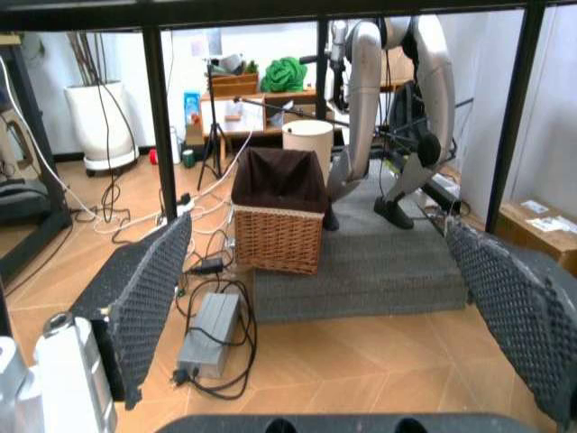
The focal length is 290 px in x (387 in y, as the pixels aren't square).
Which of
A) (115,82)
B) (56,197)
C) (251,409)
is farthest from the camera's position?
(115,82)

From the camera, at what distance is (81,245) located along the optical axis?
148.5cm

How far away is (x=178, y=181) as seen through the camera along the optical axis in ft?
6.920

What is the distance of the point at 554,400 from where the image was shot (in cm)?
8.1

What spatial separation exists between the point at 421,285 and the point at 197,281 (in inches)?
34.42

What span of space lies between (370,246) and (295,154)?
44.8 cm

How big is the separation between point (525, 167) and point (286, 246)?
108.1 cm

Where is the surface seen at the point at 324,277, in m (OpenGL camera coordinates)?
(0.134, -0.166, -1.024)

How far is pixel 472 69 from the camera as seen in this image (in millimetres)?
1709

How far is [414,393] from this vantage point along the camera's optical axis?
2.673 feet

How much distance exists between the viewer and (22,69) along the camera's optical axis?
4.518ft

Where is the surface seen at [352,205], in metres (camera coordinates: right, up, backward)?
(0.323, 0.034, -1.425)

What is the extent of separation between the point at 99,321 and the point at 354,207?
4.559 feet

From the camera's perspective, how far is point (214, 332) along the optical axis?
94.3 centimetres

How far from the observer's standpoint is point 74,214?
1.765 meters

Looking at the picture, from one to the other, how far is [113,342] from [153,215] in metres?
1.789

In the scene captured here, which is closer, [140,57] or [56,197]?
[56,197]

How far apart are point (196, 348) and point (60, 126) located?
8.142 feet

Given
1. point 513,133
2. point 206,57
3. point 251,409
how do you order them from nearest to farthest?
point 251,409
point 513,133
point 206,57

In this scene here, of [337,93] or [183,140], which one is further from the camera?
[183,140]

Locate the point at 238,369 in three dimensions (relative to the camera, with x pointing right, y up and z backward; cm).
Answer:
(-14.7, -35.9, -89.3)

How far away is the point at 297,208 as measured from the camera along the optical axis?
0.956 meters

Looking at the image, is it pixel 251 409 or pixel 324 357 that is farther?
pixel 324 357
